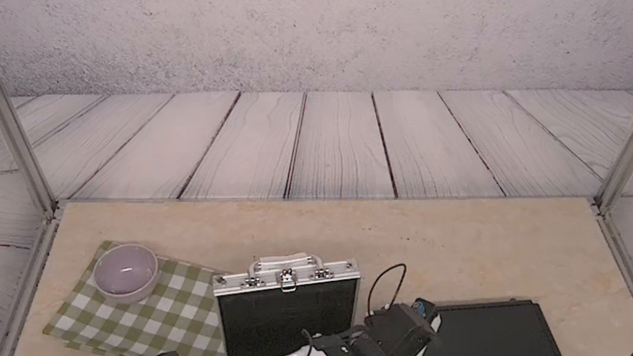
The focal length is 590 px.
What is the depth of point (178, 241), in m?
1.183
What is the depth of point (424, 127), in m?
1.137
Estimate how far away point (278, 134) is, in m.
1.145
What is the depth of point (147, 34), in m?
0.992
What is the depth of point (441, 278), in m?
1.116
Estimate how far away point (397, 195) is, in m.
1.264
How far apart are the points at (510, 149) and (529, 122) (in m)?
0.069
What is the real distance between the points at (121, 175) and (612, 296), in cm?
98.3
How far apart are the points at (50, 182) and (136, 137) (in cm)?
22.9
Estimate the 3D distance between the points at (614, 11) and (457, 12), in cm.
25.4
